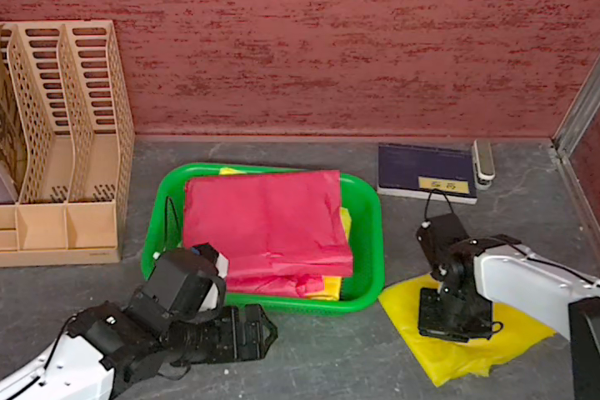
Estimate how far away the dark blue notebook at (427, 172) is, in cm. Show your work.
True size: about 18.3 cm
Edges: (379, 169), (475, 175)
Apparent size = sqrt((475 - 379)^2 + (175 - 169)^2) = 96 px
Focal length: about 600 px
Distance from the camera = focal length * true size / apparent size = 600 * 18.3 / 96 = 114.4 cm
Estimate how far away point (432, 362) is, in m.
0.93
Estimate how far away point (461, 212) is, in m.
1.12
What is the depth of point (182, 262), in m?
0.62
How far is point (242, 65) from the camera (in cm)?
112.8
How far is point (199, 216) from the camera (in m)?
0.98
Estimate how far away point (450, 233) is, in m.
0.81
